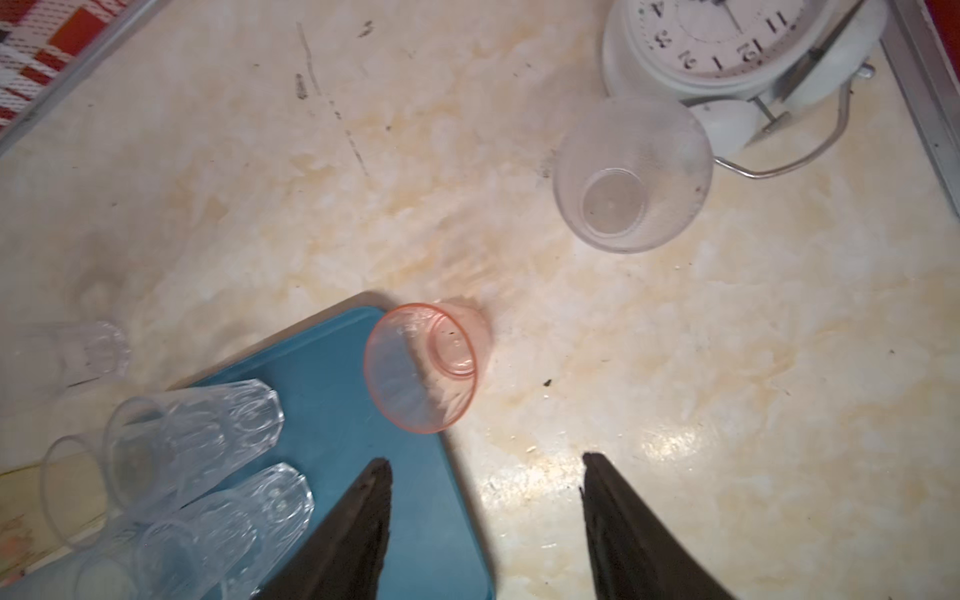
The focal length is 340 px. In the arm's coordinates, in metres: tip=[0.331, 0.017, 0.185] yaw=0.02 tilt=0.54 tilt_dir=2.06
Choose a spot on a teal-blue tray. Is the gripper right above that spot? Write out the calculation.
Teal-blue tray: pixel (338, 432)
Where the gripper would land: (542, 369)
Offset right in the picture ≈ -0.183 m
Offset up in the picture ≈ -0.063 m
Picture right, in the arm's axes = (cos(yaw), sin(yaw)) = (cos(0.02), sin(0.02)) = (1.000, 0.020)
Picture up, in the arm's axes = (-sin(yaw), cos(yaw)) = (-0.020, 1.000)
Move = offset right × picture right + offset up × picture up = -0.183 × (1.000, 0.020) + (-0.063) × (-0.020, 1.000) = (-0.182, -0.067) m
Goal = tip + move = (0.331, 0.017) + (-0.182, -0.067) = (0.149, -0.050) m
Length of the move = √((-0.182)² + (-0.067)²) = 0.194 m
Lined up (within 0.02 m)? 0.194 ≥ 0.02, so no
